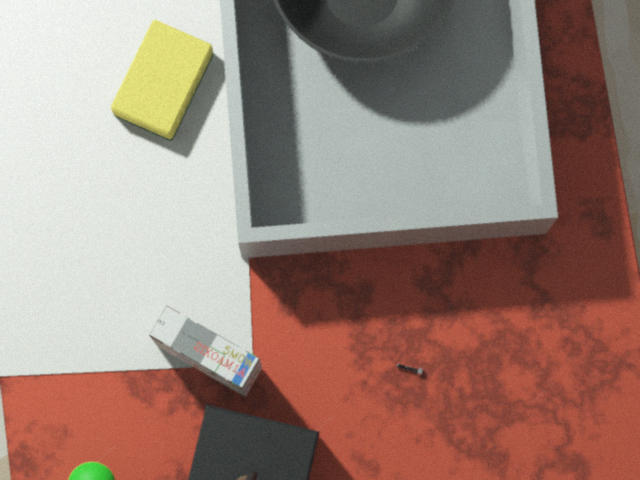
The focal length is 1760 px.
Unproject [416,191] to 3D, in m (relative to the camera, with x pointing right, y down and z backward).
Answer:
(0.082, -0.041, -1.502)

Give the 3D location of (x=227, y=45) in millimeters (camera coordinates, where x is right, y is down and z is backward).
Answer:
(-76, -160, -1449)

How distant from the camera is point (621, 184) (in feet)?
4.95

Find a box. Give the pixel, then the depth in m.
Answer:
(206, 350), 1.404 m

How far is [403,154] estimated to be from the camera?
1.51 meters

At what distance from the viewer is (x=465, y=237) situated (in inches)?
58.42

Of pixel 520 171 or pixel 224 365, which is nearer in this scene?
pixel 224 365

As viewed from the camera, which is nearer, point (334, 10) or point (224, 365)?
point (224, 365)

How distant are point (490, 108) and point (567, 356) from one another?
223mm

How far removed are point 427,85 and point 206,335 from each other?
30.1 centimetres

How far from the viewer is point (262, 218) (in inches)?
58.93

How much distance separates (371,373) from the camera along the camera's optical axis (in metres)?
1.48

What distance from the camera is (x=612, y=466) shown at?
1.47 m

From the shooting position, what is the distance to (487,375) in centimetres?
147.9

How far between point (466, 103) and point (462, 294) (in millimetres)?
166

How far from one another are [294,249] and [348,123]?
124mm

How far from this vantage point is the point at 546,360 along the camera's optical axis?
1481 mm
